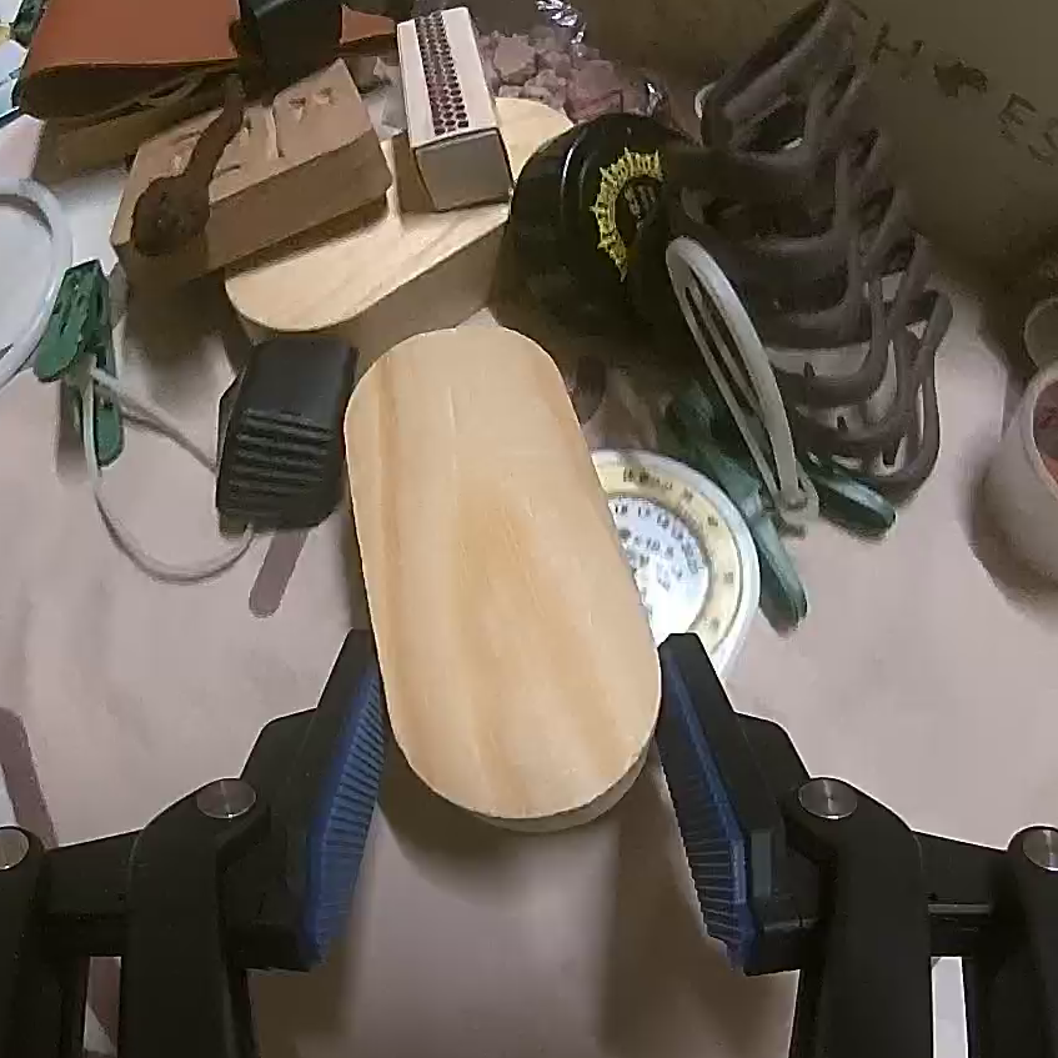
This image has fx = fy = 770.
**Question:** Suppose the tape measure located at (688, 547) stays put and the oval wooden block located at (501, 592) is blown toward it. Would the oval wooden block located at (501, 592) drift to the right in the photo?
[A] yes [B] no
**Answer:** A

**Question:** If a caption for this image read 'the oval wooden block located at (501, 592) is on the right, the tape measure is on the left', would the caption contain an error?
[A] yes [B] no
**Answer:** A

